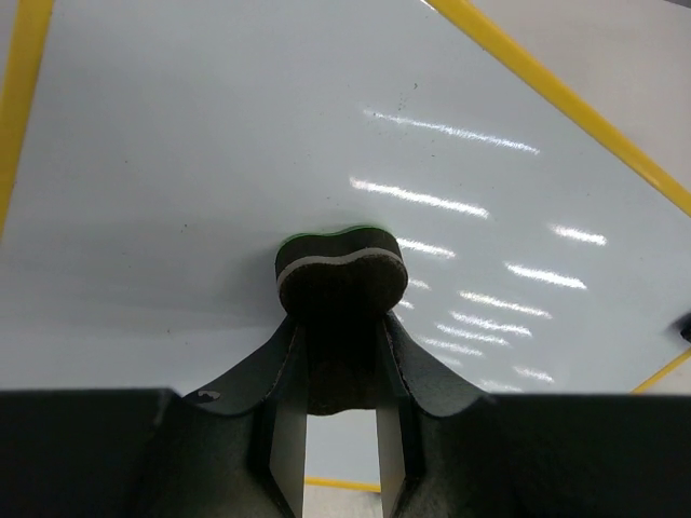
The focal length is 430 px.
**Question:** For this image, is the camera closer to the dark felt eraser near x=340, y=271 or not, when compared with the surface at x=407, y=438?
[A] Yes
[B] No
**Answer:** [B]

**Question:** Please tell me the depth of the surface at x=213, y=18 as seen from the camera.
[A] 3 centimeters
[B] 1 centimeter
[C] 5 centimeters
[D] 10 centimeters
**Answer:** [D]

**Question:** Compute the depth of the surface at x=17, y=425 in camera coordinates. Round it.
**Answer:** 3 centimeters

**Question:** Quick one: depth of the surface at x=461, y=303?
[A] 76 centimeters
[B] 16 centimeters
[C] 8 centimeters
[D] 35 centimeters
**Answer:** [B]

